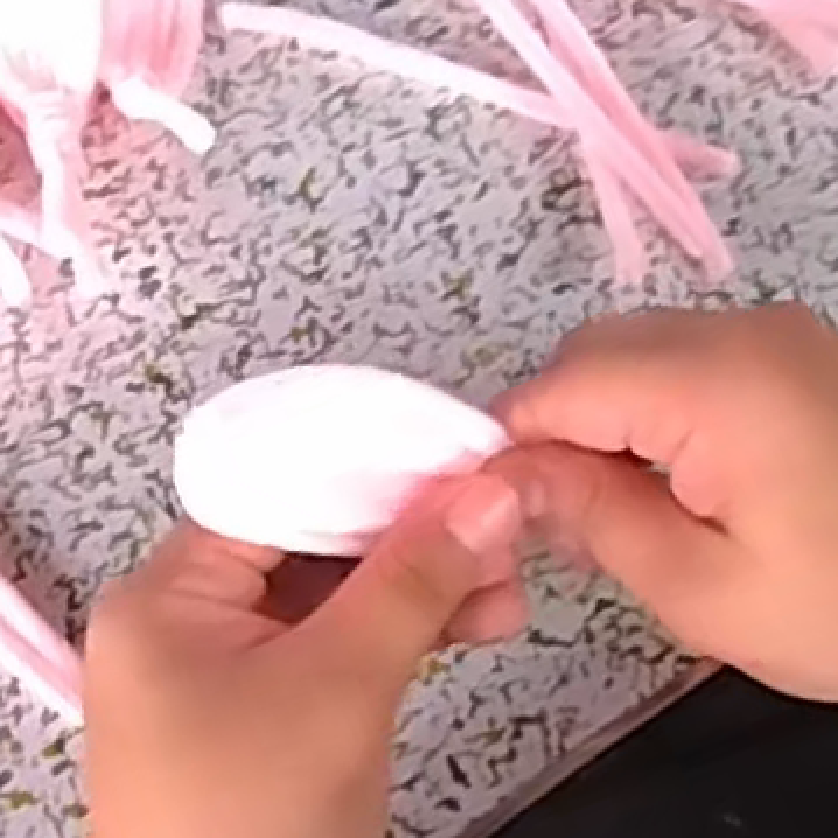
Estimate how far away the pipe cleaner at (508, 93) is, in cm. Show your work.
Edge pixels: (221, 4), (736, 162)
Physical size ≈ 14.4 cm
Size in the image = √((736 − 221)² + (162 − 4)²) = 539 px
Focal length ≈ 1430 px
Depth = focal length × physical size / size in the image = 1430 × 14.4 / 539 = 38.2 cm
